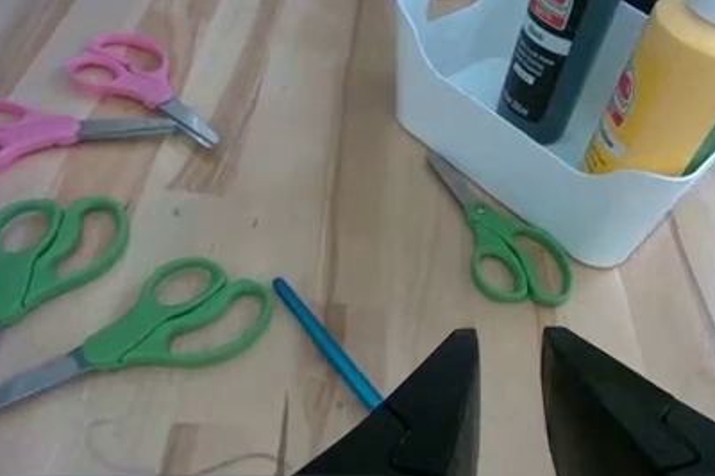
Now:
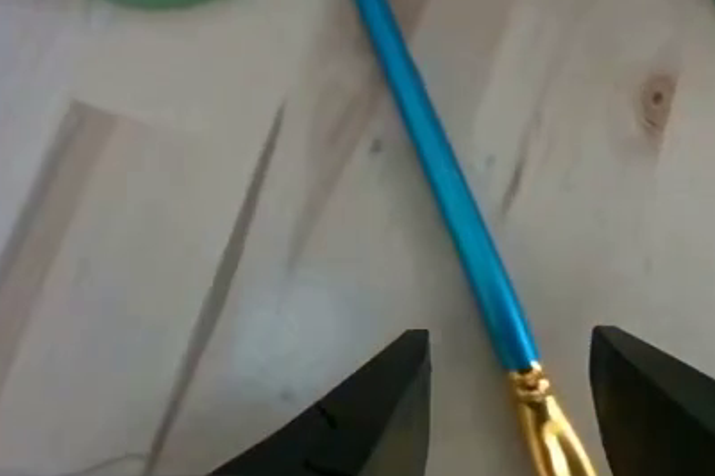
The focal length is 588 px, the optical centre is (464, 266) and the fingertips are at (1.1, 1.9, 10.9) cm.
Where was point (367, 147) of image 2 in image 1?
[335, 406]
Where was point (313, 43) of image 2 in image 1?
[295, 364]
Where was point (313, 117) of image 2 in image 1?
[304, 398]
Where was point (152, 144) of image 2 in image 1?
[221, 433]
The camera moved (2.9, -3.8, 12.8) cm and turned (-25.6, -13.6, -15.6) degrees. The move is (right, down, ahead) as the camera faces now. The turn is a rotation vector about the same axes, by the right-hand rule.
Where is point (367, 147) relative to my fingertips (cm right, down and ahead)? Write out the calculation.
In image 1: (335, 406)
Lens distortion: small
Without the rotation = (335, 406) rotated by (25.6, 13.6, 15.6) degrees = (481, 120)
Shift in x = 481 - 367 = 114 px
Pixels from centre = 481 - 464 = 17 px
Depth = (focal length * move right - pixels from centre * move ahead) / shift = (588 * 2.9 - 17 * 12.8) / 114 = (1705.2 - 217.6) / 114 = 1487.6 / 114 = 13.0 cm
Right of the camera = (x - centre x) * depth / focal length = (367 - 464) * 13.0 / 588 = -2.1 cm
Down from the camera = (y - centre y) * depth / focal length = (147 - 266) * 13.0 / 588 = -2.6 cm
Offset = (right, down, depth) - fingertips = (-2.1, -2.6, 13.0) - (1.1, 1.9, 10.9) = (-3.2, -4.5, 2.1) cm
Is that point where the fingertips would close? no
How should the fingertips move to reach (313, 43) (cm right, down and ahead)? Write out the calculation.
In image 1: (295, 364)
Lens distortion: small
Without the rotation = (295, 364) rotated by (25.6, 13.6, 15.6) degrees = (452, 68)
Shift in x = 452 - 313 = 139 px
Pixels from centre = 452 - 464 = -12 px
Depth = (focal length * move right - pixels from centre * move ahead) / shift = (588 * 2.9 - (-12) * 12.8) / 139 = (1705.2 - (-153.6)) / 139 = 1858.8 / 139 = 13.4 cm
Right of the camera = (x - centre x) * depth / focal length = (313 - 464) * 13.4 / 588 = -3.4 cm
Down from the camera = (y - centre y) * depth / focal length = (43 - 266) * 13.4 / 588 = -5.1 cm
Offset = (right, down, depth) - fingertips = (-3.4, -5.1, 13.4) - (1.1, 1.9, 10.9) = (-4.5, -7.0, 2.5) cm
Is that point where the fingertips would close? no
